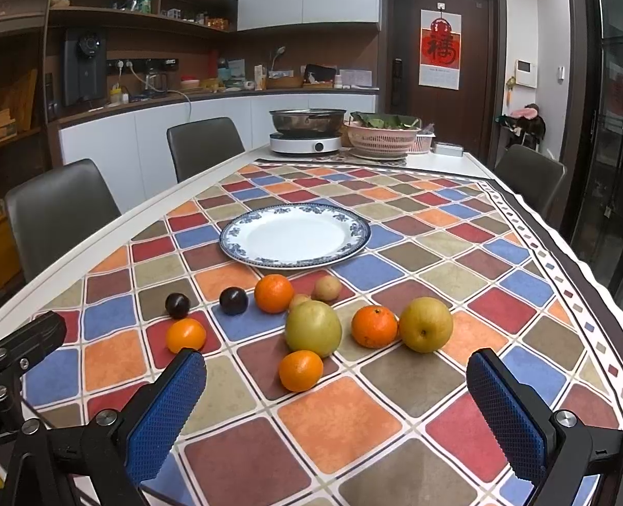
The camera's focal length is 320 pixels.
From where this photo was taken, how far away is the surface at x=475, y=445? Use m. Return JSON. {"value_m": 0.171}
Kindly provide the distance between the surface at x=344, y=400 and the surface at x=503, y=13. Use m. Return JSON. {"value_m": 2.705}
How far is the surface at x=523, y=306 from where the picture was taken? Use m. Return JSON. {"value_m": 0.305}
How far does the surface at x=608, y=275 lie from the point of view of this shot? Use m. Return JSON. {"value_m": 1.094}
